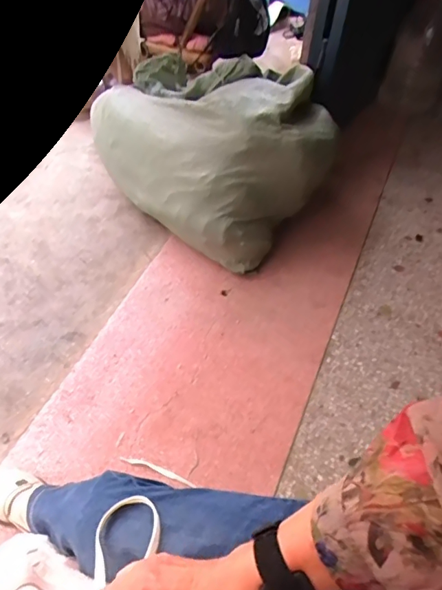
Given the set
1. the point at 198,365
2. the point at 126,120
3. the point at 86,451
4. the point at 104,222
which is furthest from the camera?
the point at 104,222

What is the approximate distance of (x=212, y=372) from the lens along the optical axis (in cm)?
102.6

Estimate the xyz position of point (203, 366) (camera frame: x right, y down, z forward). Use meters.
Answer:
(-0.041, 0.162, 1.029)

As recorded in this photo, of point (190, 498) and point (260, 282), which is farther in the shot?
point (260, 282)

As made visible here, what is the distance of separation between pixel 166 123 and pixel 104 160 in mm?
293

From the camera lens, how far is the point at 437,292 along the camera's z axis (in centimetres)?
121.3

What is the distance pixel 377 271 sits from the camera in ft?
4.095

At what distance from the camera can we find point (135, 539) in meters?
0.420

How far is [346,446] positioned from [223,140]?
2.354 feet

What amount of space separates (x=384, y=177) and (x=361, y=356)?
69.3 centimetres

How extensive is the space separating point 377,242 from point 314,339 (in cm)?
40.7

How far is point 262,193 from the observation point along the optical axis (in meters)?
1.115

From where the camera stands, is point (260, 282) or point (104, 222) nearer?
point (260, 282)

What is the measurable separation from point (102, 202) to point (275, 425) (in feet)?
2.899

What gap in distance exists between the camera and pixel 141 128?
114.7cm

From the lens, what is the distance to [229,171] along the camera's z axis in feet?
3.470

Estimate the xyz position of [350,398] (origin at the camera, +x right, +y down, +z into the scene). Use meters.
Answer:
(0.288, 0.231, 1.013)

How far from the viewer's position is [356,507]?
0.302 metres

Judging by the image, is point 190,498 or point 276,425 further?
point 276,425

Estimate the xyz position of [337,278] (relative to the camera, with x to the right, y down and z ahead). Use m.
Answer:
(0.321, -0.045, 1.246)

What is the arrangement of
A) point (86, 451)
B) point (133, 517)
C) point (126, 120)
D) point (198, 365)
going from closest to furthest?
point (133, 517), point (86, 451), point (198, 365), point (126, 120)

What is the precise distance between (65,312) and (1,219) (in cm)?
45.1

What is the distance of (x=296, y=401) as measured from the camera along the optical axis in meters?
1.014
